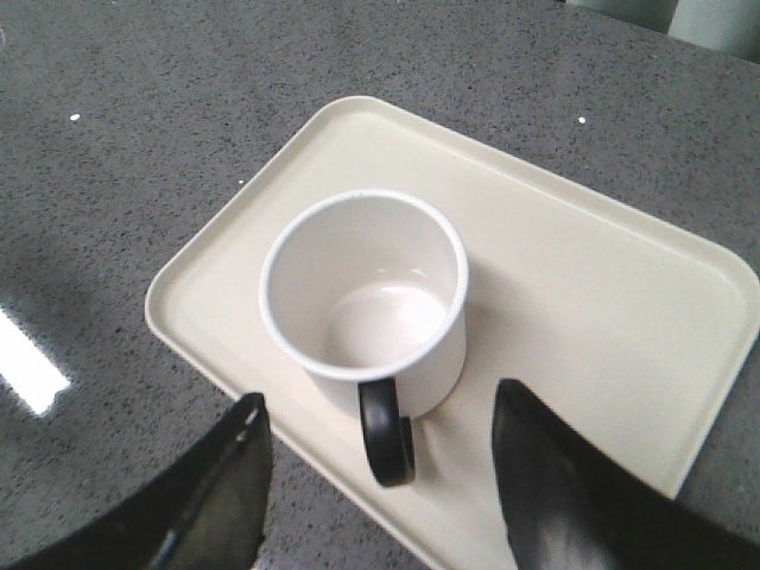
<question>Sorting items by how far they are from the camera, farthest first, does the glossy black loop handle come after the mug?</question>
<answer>yes</answer>
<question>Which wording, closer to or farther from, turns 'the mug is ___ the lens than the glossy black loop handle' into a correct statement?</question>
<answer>farther from</answer>
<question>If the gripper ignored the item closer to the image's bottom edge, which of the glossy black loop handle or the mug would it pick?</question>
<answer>the mug</answer>
